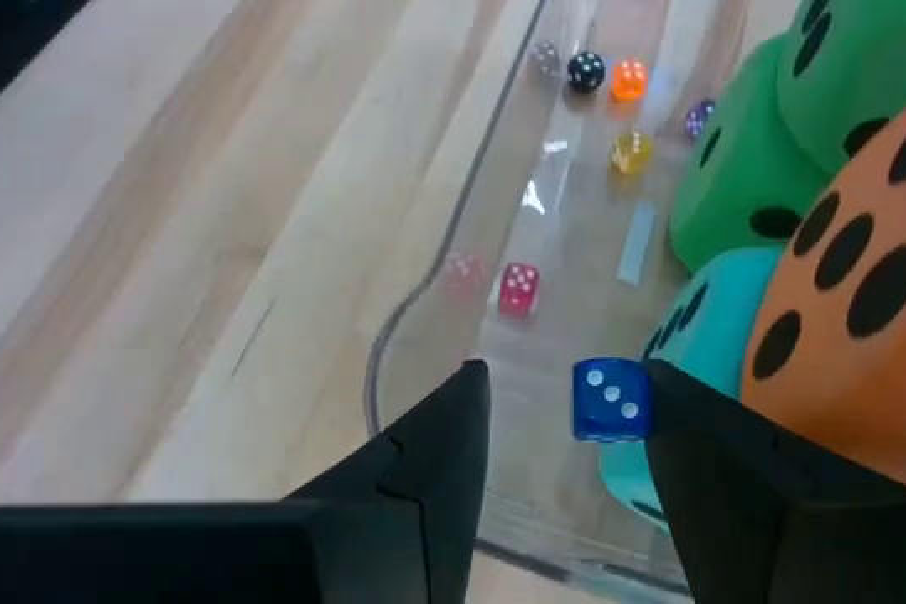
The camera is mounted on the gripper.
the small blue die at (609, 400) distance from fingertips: 15 mm
